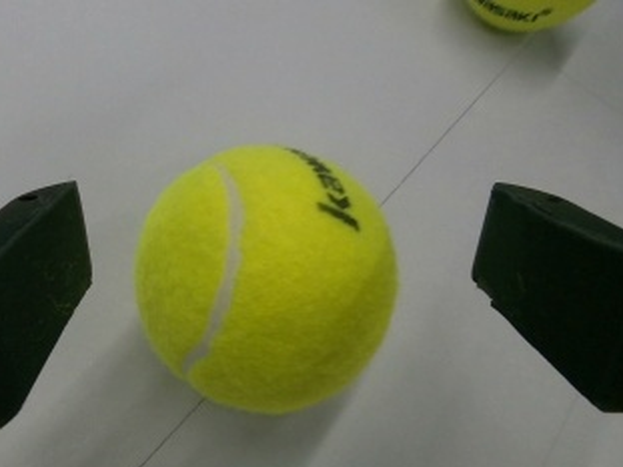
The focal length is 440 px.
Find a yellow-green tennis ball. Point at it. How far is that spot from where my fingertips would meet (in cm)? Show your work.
Where the fingertips would meet: at (273, 221), depth ≈ 10.8 cm
Yellow-green tennis ball: at (267, 259), depth ≈ 8.2 cm
Forward = object depth − fingertip depth = 8.2 − 10.8 = -2.6 cm
Right of the fingertips ≈ -0.2 cm
Down from the fingertips ≈ 0.8 cm
Distance = √(forward² + right² + down²) = √((-2.6)² + (-0.2)² + 0.8²) = 2.7 cm
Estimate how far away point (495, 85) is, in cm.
20.5
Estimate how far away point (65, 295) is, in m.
0.085
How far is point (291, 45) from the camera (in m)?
0.196
